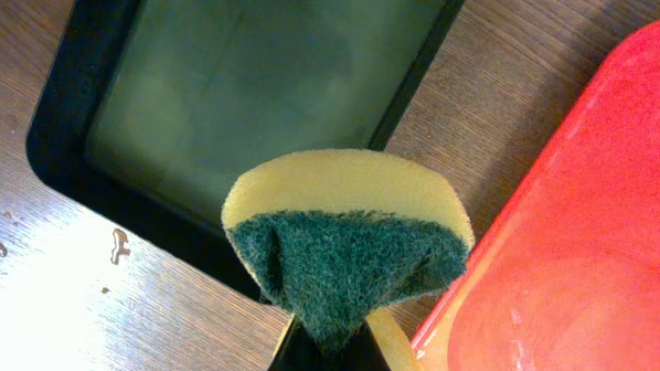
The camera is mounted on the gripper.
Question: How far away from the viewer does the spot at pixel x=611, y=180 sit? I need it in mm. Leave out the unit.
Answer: 216

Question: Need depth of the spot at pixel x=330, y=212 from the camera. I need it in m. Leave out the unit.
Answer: 0.065

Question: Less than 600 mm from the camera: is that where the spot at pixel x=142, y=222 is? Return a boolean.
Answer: True

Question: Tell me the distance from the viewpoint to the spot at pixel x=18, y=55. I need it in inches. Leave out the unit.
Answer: 9.8

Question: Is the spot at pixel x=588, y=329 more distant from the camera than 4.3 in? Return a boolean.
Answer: True

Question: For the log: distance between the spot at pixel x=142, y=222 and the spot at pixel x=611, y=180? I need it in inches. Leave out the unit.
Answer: 11.4

